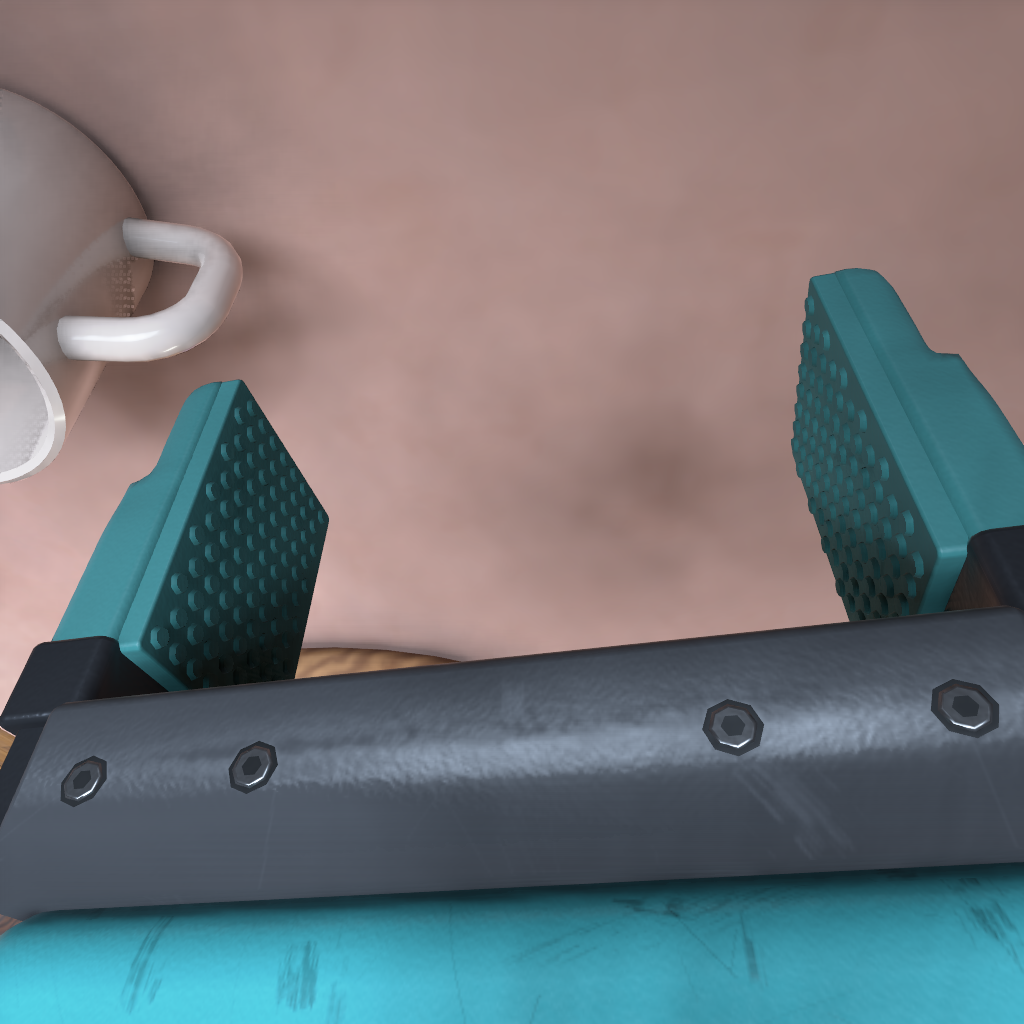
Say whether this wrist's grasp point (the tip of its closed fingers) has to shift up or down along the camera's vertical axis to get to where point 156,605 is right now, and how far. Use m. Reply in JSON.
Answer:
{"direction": "down", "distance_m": 0.029}

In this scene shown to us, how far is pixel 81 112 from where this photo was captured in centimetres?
20.7

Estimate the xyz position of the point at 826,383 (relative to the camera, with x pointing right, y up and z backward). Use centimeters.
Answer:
(4.6, 1.9, -10.7)

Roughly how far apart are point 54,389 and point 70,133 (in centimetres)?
7.9

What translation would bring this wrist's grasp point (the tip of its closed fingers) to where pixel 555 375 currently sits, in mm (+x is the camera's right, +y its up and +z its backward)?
(13, 34, -146)

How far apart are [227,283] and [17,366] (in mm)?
89

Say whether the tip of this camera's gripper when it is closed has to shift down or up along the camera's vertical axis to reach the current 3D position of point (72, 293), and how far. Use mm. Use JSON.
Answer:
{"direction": "up", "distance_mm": 39}

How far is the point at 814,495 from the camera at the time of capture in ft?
0.397

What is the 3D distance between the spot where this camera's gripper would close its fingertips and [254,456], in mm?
48

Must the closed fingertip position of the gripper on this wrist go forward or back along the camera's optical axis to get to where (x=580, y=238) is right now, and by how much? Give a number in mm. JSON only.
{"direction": "forward", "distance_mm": 104}

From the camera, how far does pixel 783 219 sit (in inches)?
8.99

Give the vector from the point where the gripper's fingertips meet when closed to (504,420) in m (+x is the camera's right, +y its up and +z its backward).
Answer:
(-0.006, 0.020, -0.163)

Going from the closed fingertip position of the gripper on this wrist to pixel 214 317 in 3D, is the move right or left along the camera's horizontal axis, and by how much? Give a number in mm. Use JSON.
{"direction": "left", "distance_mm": 80}

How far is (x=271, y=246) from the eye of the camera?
0.778 ft

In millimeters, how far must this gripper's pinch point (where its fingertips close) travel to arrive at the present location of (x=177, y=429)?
58

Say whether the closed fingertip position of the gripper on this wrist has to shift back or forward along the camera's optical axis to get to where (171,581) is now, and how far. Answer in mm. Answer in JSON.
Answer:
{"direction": "back", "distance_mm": 32}

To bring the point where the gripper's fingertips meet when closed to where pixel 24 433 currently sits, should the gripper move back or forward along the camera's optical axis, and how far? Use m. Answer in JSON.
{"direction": "forward", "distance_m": 0.082}

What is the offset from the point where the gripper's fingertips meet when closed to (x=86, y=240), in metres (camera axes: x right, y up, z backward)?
(-0.117, 0.055, -0.065)

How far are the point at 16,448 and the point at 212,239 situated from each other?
0.081 meters

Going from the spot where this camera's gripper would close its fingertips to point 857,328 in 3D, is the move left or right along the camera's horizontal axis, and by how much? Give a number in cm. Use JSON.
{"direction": "right", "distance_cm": 4.3}
